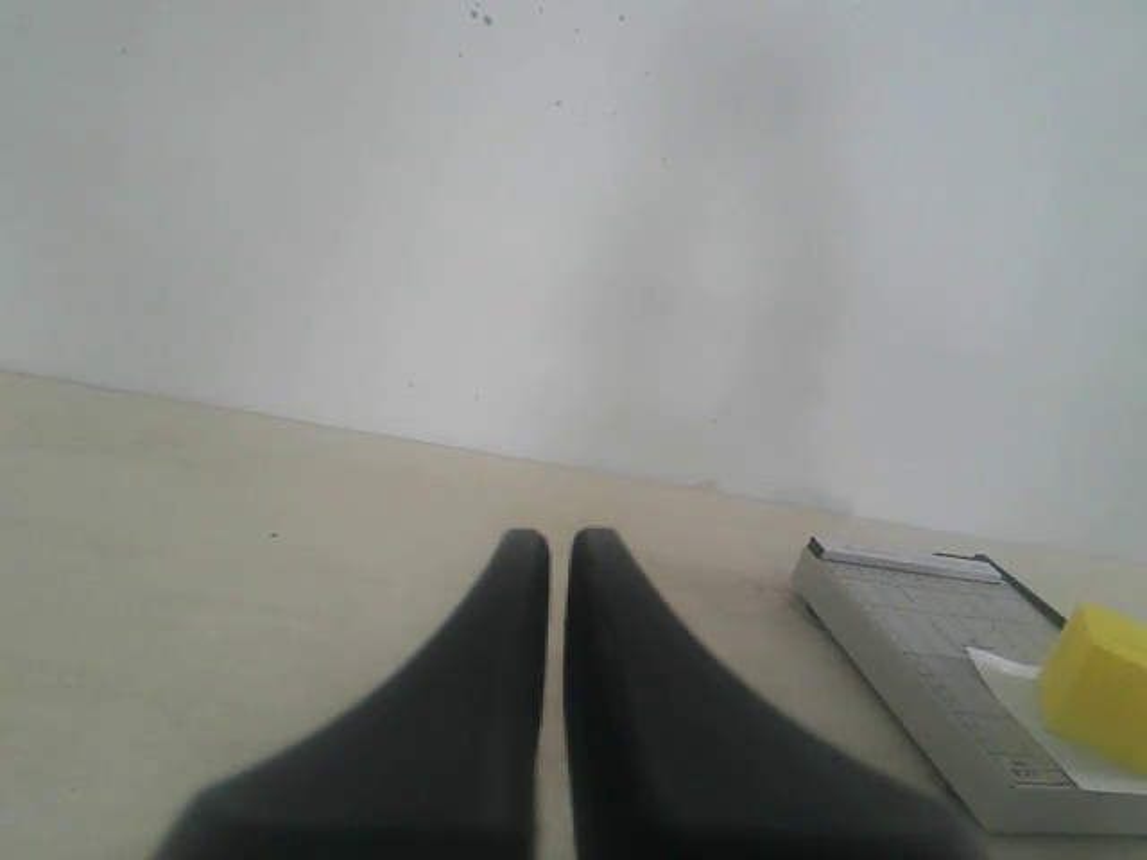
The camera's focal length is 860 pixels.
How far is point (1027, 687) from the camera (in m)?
0.539
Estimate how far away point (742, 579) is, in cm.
64.2
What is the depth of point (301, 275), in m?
0.630
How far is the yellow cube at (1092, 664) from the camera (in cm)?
49.0
